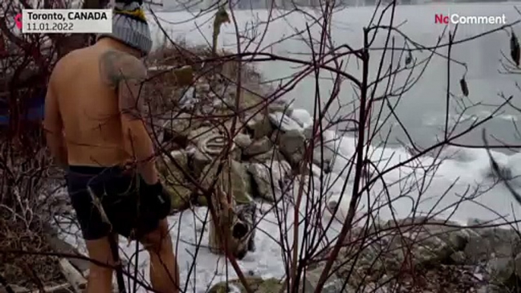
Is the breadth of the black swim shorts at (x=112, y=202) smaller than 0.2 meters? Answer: No.
